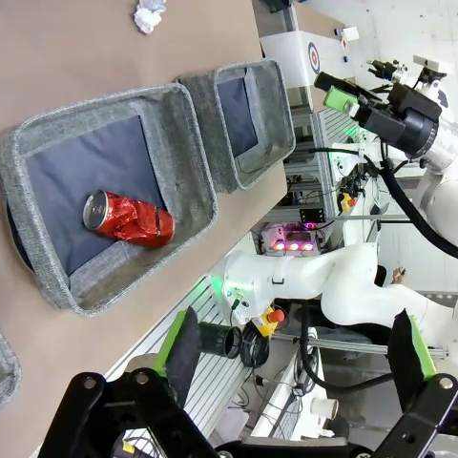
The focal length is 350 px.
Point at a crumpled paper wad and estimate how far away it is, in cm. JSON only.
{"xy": [148, 14], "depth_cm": 50.5}
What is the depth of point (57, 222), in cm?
41.1
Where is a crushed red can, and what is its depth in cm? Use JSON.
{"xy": [129, 218], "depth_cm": 45.6}
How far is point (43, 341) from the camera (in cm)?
37.2
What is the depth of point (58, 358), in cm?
39.2
